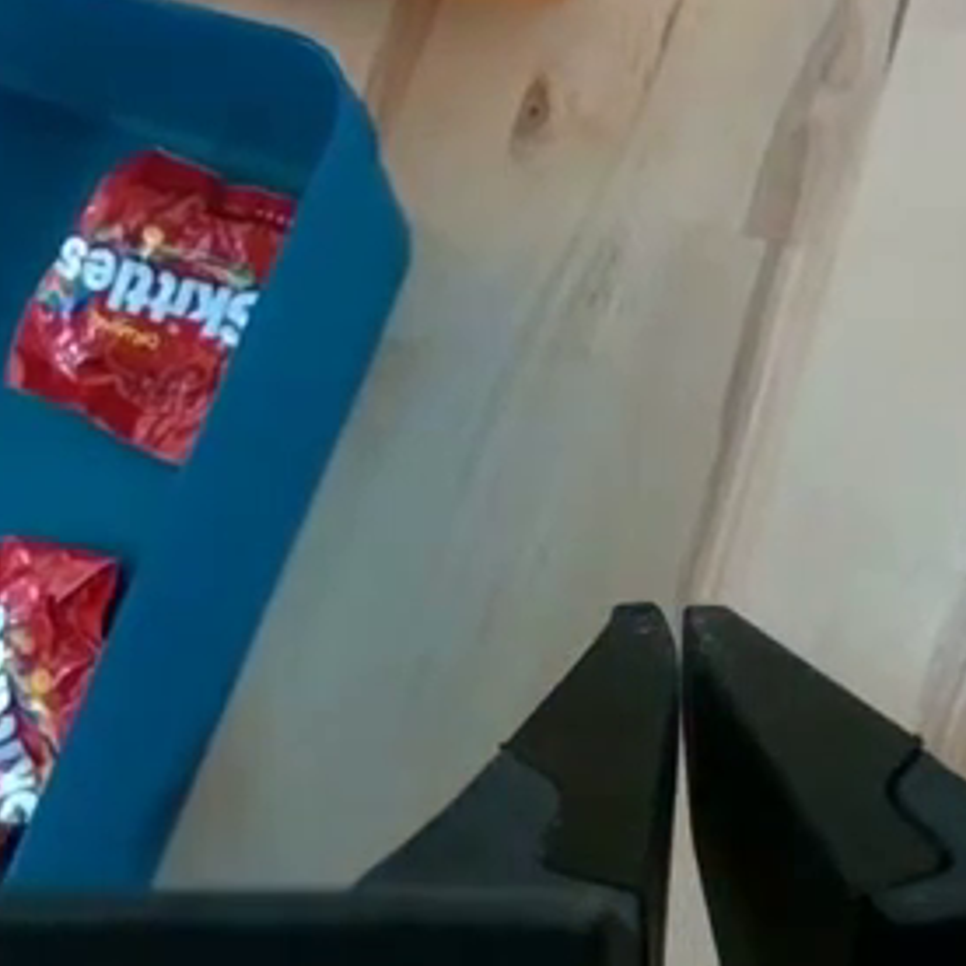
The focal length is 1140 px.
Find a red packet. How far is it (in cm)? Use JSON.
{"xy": [138, 316], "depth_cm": 28.2}
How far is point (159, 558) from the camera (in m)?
0.217
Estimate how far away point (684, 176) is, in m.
0.278
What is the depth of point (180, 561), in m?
0.225
